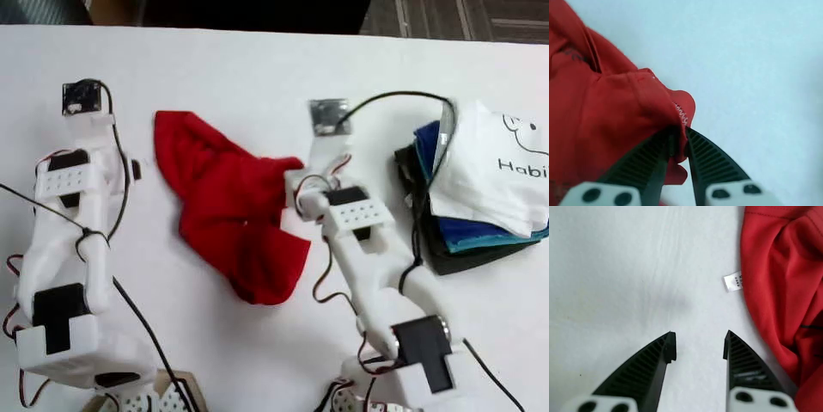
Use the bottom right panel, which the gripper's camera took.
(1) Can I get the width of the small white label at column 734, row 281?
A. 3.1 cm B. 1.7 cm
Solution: B.
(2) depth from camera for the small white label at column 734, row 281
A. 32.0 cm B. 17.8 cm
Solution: B.
